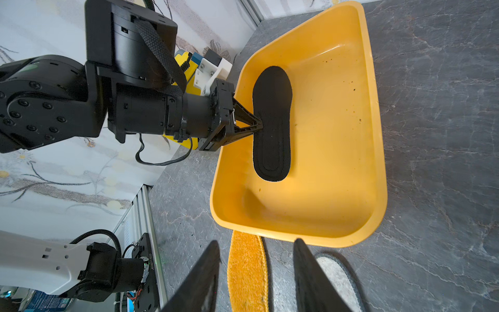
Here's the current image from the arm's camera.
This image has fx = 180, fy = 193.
Operator: Sideways and up-down adjustment to point the claw at the black insole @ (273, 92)? In cm, please.
Robot: Right: 3.9cm, up: 2.6cm.
Operator: How far is the black insole from me, looking through this camera? In cm, please.
Robot: 37.0cm.
